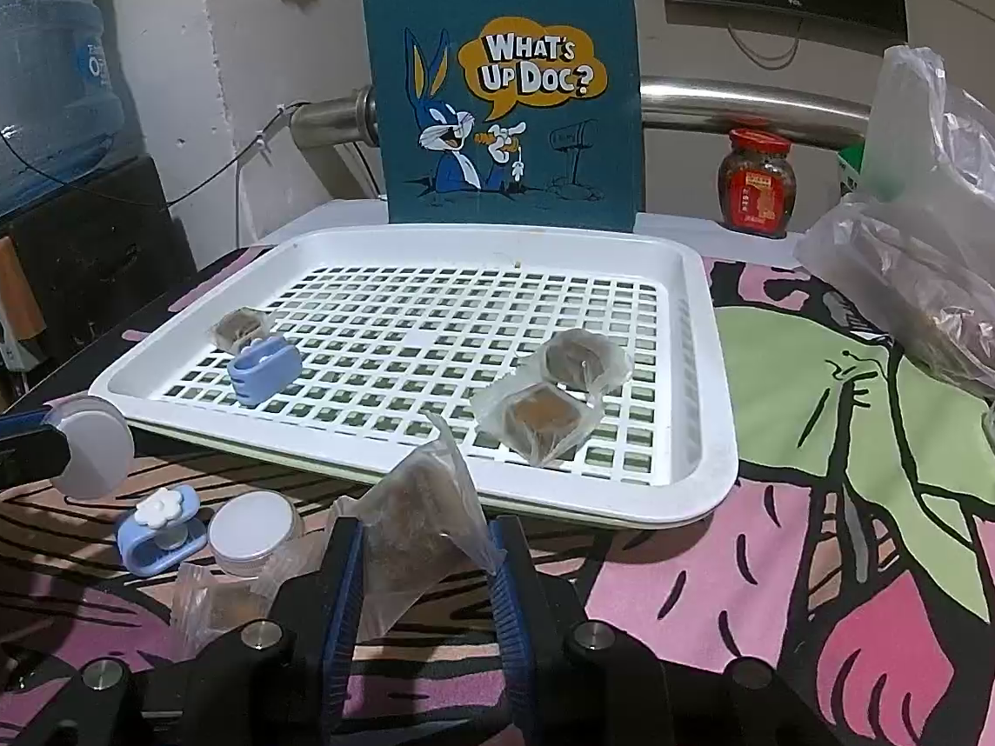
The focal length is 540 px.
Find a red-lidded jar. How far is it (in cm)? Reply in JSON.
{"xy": [754, 175], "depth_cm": 40.4}
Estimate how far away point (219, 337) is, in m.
0.314
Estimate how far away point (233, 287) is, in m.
0.358
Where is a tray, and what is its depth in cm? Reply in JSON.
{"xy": [401, 320], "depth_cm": 32.7}
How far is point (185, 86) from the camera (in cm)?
50.9
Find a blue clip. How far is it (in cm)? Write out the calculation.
Position in the image: (266, 367)
Opposite edges: (234, 388), (296, 347)
Apparent size = √((296 - 234)² + (388 - 347)²) = 74 px
True size ≈ 3.9 cm
Depth = focal length × true size / apparent size = 540 × 3.9 / 74 = 28.5 cm
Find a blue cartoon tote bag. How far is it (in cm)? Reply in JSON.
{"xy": [503, 53], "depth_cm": 42.2}
